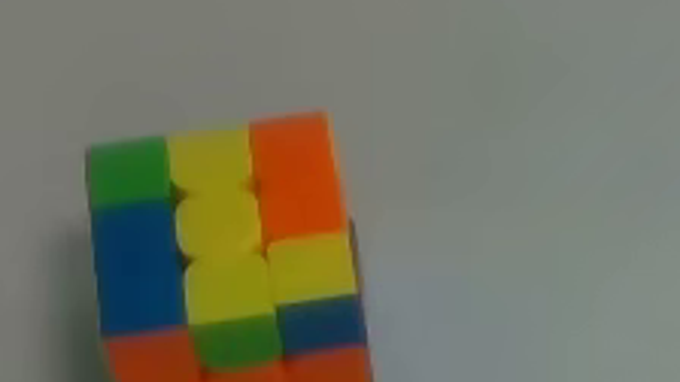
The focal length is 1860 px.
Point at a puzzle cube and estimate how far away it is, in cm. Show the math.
Location: (220, 234)
Opposite edges: (101, 306), (360, 276)
Size in pixels = sqrt((360 - 101)**2 + (306 - 276)**2) = 261 px
True size ~ 5.6 cm
Depth = focal length * true size / size in pixels = 1860 * 5.6 / 261 = 39.9 cm
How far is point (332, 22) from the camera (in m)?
0.520
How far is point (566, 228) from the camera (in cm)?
48.1
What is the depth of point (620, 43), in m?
0.517
